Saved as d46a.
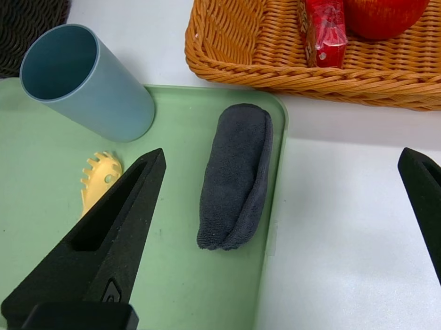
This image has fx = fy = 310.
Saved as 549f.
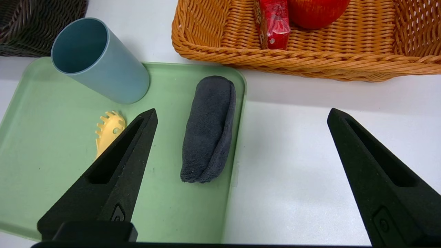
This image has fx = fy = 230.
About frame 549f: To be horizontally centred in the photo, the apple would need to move left.
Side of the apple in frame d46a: right.
